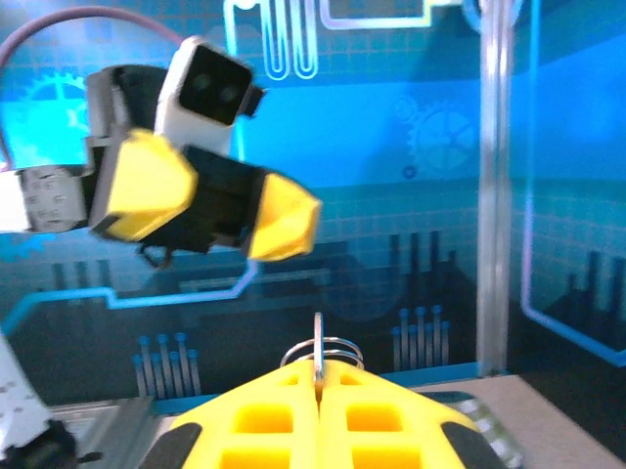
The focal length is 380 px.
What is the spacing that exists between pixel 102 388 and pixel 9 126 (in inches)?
20.86

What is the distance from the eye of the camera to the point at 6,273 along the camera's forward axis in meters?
0.719

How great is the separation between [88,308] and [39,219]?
50.3cm

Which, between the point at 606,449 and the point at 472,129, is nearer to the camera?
the point at 606,449

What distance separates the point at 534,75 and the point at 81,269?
0.910m

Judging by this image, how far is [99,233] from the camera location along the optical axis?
191 millimetres

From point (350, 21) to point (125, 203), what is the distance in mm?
688

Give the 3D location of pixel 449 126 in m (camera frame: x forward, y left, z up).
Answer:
(0.768, -0.272, 0.226)

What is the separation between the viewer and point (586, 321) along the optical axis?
60.0 centimetres

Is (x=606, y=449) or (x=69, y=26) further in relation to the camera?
(x=69, y=26)

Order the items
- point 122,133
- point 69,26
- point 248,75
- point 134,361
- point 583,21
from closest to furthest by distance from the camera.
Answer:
point 122,133 < point 248,75 < point 583,21 < point 69,26 < point 134,361

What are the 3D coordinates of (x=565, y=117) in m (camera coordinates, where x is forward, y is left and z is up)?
(0.612, -0.406, 0.195)

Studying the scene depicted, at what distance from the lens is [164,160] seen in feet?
0.547

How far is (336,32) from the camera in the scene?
713mm

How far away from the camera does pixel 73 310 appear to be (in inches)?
29.24

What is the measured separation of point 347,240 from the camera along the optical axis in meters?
0.783

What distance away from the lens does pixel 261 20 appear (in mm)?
694
